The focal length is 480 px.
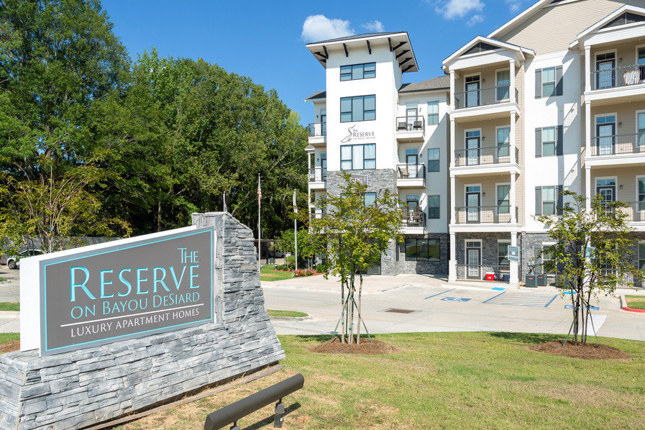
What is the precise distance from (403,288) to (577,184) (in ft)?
40.8

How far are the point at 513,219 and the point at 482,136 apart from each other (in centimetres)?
623

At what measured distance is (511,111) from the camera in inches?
1156

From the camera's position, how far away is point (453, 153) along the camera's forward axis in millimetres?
31843

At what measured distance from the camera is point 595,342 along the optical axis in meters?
12.1

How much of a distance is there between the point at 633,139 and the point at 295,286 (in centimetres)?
2144

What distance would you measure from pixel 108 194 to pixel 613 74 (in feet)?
128

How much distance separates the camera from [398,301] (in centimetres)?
2262

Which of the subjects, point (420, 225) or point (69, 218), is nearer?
point (69, 218)

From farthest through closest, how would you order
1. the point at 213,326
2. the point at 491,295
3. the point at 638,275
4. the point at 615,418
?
the point at 491,295 → the point at 638,275 → the point at 213,326 → the point at 615,418

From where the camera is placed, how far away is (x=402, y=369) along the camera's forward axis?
893 cm

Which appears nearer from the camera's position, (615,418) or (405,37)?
(615,418)

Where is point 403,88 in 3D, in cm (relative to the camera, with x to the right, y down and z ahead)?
(637, -993, 3692)

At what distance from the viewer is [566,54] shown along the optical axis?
29125 millimetres

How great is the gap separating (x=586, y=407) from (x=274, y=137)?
4849 centimetres

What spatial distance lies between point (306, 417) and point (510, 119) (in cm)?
2838

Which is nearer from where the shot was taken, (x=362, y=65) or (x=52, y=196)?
(x=52, y=196)

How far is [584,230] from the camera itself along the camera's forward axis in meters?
11.1

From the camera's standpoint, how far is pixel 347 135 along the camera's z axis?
35391 millimetres

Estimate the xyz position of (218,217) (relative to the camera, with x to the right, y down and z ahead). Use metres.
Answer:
(-1.75, 0.04, 8.17)

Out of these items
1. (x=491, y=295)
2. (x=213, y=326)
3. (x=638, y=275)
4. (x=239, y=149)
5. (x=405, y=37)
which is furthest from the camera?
(x=239, y=149)

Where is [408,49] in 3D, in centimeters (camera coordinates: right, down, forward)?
(635, -1219, 3459)

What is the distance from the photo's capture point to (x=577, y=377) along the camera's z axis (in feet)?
27.8
